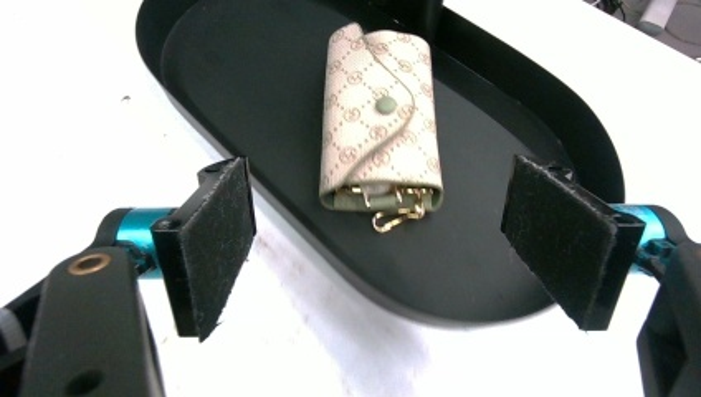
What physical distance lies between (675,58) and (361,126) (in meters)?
0.23

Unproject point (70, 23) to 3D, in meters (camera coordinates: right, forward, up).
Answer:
(-0.198, 0.253, 0.123)

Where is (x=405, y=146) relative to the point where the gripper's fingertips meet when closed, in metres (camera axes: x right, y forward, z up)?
(0.018, 0.060, 0.031)

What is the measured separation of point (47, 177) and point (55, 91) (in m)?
0.07

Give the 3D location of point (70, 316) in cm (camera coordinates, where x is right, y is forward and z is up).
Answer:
(-4.1, 5.2, -1.7)

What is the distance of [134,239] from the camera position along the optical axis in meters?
0.07

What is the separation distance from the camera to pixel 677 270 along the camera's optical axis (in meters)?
0.07

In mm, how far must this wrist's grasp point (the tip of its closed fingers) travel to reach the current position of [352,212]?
76

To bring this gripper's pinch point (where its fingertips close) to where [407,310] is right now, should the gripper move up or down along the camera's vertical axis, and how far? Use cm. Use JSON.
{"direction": "down", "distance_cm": 4.3}

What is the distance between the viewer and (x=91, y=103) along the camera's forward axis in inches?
8.71

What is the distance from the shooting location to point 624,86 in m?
0.23

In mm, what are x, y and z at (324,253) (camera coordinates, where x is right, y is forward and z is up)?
(-12, 173, -27)

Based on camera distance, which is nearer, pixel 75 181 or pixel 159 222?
pixel 159 222

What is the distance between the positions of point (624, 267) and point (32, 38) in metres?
0.35

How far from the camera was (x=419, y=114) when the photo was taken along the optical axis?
7.08 inches

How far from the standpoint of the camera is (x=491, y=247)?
0.588 feet

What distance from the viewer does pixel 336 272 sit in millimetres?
175

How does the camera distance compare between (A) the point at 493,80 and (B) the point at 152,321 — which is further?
(A) the point at 493,80

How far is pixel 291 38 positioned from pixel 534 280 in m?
0.21

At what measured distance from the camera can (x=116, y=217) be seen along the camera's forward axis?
0.256 ft

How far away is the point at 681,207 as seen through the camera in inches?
7.52

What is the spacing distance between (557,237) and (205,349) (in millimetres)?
148

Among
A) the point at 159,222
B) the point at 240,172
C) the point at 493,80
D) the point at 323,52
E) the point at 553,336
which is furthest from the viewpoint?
the point at 323,52

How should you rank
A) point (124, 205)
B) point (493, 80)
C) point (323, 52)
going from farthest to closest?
point (323, 52) → point (493, 80) → point (124, 205)

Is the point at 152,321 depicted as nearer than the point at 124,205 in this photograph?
Yes

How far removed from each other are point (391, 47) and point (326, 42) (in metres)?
0.06

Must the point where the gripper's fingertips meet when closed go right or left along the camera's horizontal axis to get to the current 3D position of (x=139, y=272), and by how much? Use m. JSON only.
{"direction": "left", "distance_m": 0.051}
